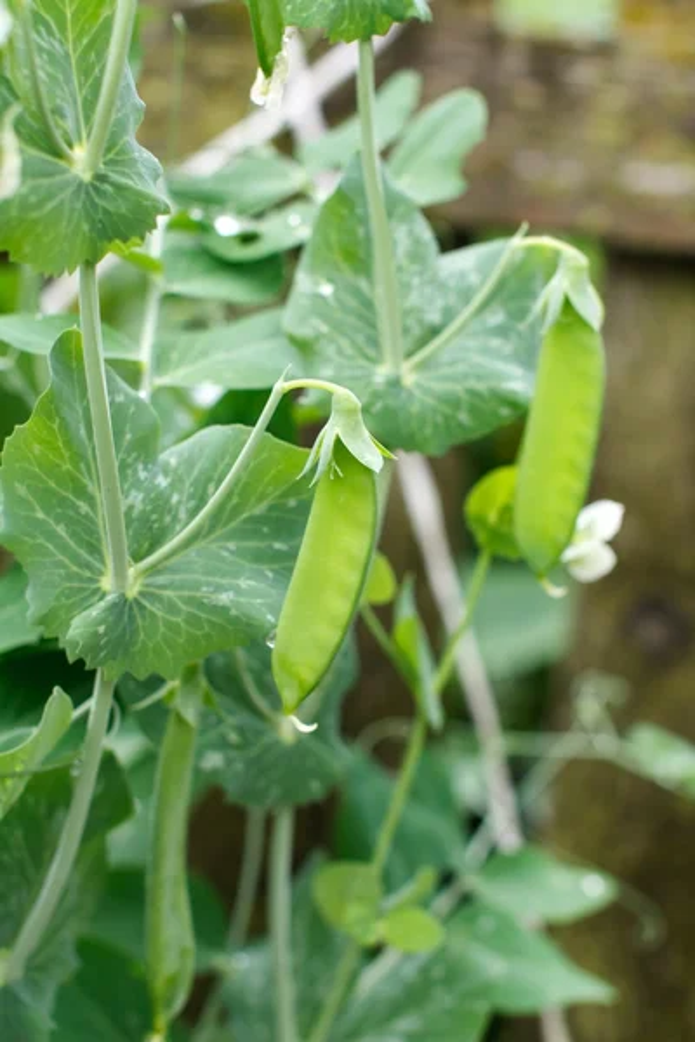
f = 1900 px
the young pod at pixel (325,577) physical width ... 1.4 cm
real length of the green pea pod at pixel (171,863) ... 8.5 cm
the leaf with white spots at pixel (428,308)_width ... 5.1 cm
the plant stem at pixel (379,217) aperture needed ... 0.4 cm
the young pod at pixel (325,577) or the white pea flower at pixel (595,540) larger ... The young pod
the white pea flower at pixel (595,540) camera depth ... 48.3 cm
